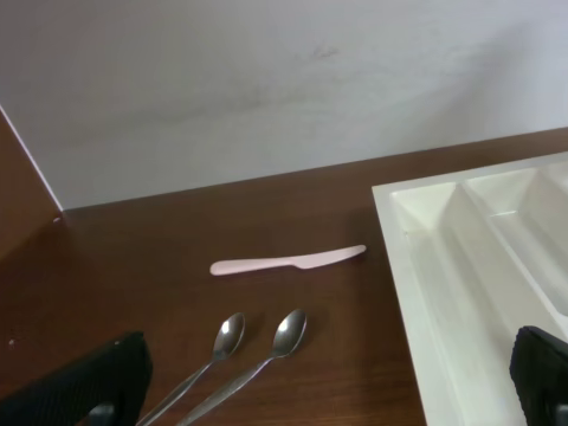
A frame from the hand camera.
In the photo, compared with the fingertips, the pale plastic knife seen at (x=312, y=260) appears higher.
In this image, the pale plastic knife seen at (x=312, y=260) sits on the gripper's left.
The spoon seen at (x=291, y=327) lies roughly 23 centimetres from the fingertips.
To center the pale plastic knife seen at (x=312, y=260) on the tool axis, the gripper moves 2 centimetres to the left and 15 centimetres down.
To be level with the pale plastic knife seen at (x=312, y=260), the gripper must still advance 28 centimetres.
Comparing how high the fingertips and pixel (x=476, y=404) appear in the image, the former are higher.
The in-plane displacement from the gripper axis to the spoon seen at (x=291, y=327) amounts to 3 centimetres to the left and 15 centimetres down.
